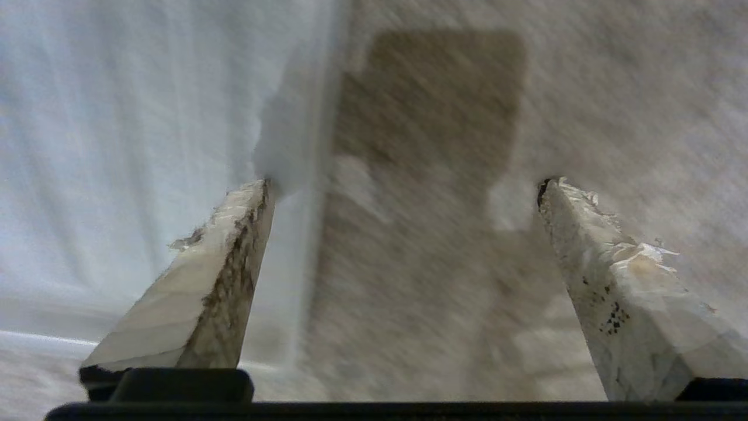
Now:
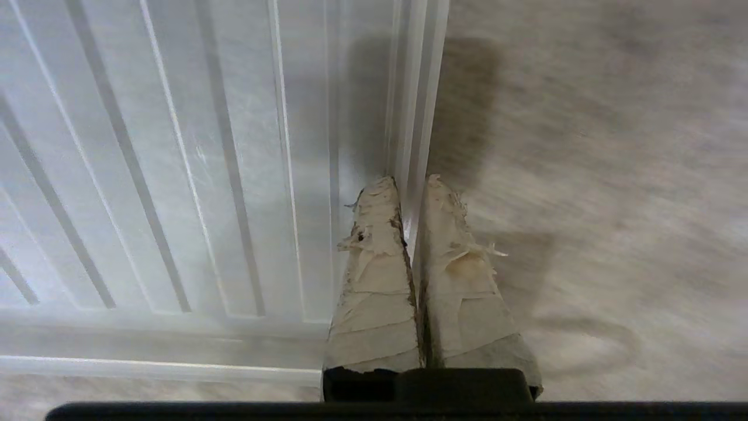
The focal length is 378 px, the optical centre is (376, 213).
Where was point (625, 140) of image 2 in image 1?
[637, 154]
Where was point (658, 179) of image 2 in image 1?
[674, 189]
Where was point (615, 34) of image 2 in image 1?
[616, 61]
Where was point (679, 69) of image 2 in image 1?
[683, 87]
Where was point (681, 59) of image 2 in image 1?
[684, 79]
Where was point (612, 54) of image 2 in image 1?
[615, 79]
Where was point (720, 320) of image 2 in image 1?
out of view
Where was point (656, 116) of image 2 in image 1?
[665, 131]
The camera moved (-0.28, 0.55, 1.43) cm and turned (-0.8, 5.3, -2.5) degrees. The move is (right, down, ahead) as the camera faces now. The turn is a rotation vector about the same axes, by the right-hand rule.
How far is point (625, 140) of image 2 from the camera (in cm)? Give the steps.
Match in image 1: (637, 154)
Lens distortion: small
With the camera's turn undone = (637, 154) rotated by (0.8, -5.3, 2.5) degrees = (591, 162)
Shift in x = 591 - 625 = -34 px
Pixels from centre = 591 - 376 = 215 px
Depth = (focal length * move right - pixels from centre * move ahead) / shift = (378 * (-0.28) - 215 * 1.43) / (-34) = (-105.84 - 307.45) / (-34) = -413.29 / (-34) = 12.2 cm
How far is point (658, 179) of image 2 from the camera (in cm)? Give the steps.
Match in image 1: (674, 189)
Lens distortion: small
With the camera's turn undone = (674, 189) rotated by (0.8, -5.3, 2.5) degrees = (622, 197)
Shift in x = 622 - 658 = -36 px
Pixels from centre = 622 - 376 = 246 px
Depth = (focal length * move right - pixels from centre * move ahead) / shift = (378 * (-0.28) - 246 * 1.43) / (-36) = (-105.84 - 351.78) / (-36) = -457.62 / (-36) = 12.7 cm
